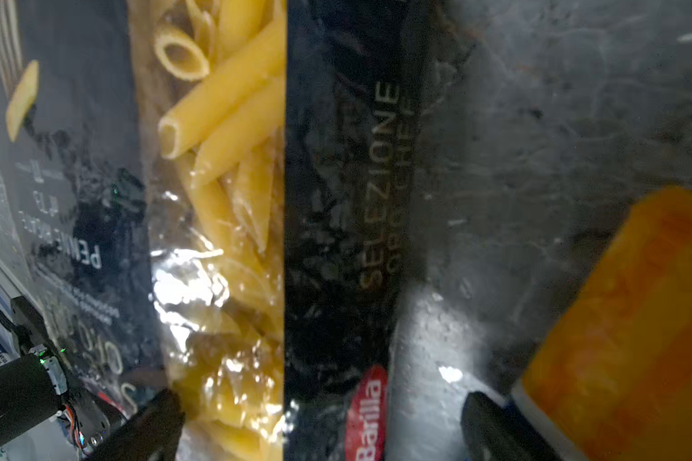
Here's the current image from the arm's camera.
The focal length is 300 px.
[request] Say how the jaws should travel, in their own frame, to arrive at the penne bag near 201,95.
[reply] Left 0.027 meters / up 0.082 meters / forward 0.015 meters.
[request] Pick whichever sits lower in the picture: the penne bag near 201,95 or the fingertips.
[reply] The fingertips.
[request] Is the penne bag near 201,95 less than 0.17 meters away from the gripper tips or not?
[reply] Yep.
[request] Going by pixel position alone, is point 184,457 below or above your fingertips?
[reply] Below.
